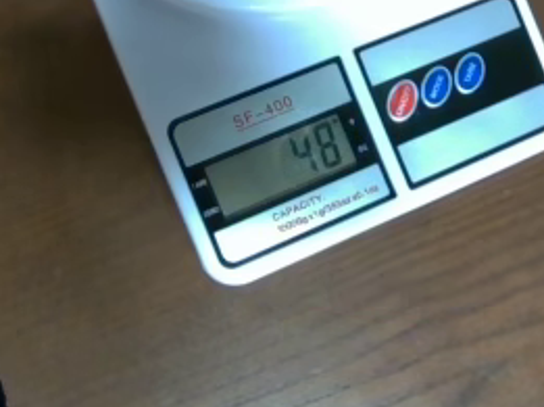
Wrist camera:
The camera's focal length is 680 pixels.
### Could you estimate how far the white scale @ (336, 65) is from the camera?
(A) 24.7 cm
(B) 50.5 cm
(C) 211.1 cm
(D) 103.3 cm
(A) 24.7 cm

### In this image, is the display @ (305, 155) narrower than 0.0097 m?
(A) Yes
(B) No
(B) No

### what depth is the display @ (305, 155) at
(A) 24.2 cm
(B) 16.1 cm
(A) 24.2 cm

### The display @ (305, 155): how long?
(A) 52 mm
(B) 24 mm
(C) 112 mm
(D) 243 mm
(A) 52 mm

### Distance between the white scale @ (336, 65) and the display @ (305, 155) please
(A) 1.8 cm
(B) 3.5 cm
(B) 3.5 cm

